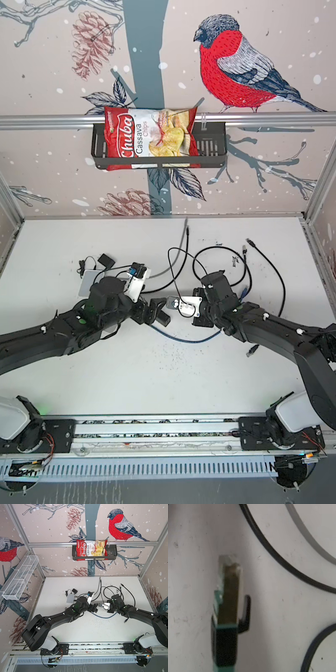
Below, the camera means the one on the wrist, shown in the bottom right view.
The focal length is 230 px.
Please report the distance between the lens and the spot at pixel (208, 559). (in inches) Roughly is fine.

About 7 in.

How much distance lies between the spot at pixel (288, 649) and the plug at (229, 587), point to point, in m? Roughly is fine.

I get 0.16 m.

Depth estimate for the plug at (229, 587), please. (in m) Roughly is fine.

0.08 m or so.

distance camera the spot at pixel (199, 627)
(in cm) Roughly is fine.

Around 17 cm.

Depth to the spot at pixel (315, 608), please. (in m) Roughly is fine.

0.25 m.

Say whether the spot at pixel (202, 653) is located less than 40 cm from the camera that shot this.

yes

